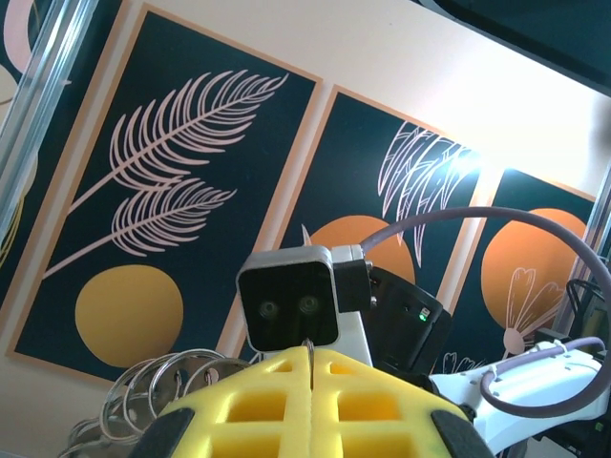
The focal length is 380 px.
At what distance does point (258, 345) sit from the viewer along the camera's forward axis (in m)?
0.175

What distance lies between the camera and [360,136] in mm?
679

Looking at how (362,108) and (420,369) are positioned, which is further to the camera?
(362,108)

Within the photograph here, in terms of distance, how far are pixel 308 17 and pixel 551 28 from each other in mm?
2198

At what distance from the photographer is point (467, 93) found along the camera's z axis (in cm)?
70.0

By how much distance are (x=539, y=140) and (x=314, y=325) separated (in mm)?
743

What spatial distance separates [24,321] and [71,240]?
0.499ft

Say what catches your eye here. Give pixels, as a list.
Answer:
- keyring (153, 386)

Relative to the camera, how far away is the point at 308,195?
26.41 inches

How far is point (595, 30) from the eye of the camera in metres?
2.178

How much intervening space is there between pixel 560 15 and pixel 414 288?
2683 mm

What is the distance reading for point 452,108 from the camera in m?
0.698

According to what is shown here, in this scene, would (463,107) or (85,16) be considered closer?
(85,16)

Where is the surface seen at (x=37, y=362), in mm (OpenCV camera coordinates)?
(-442, 218, 622)

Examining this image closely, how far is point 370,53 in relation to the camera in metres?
0.677

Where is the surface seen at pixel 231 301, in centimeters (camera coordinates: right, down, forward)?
(-12.6, 12.2, 66.0)

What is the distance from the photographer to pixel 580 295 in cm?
67.6

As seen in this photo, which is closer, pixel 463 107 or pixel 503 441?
pixel 503 441
